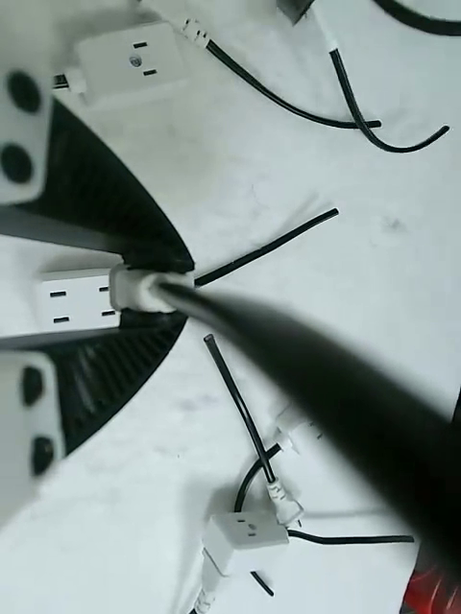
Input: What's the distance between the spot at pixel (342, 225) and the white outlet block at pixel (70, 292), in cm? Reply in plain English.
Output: Straight line: 18.3 cm.
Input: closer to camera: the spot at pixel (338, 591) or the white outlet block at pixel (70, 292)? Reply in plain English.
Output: It looks like the white outlet block at pixel (70, 292) is nearer.
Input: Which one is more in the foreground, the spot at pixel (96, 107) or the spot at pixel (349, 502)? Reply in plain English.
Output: Closer: the spot at pixel (96, 107)
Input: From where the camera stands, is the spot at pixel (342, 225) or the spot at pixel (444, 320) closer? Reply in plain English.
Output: The spot at pixel (342, 225) is in front.
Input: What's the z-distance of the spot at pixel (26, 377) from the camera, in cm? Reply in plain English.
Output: It's 7.4 cm away.
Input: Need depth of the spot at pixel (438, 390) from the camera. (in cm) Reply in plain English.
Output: 36.8 cm, roughly.
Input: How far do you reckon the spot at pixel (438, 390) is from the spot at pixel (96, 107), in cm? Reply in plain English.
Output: They're about 33.0 cm apart.
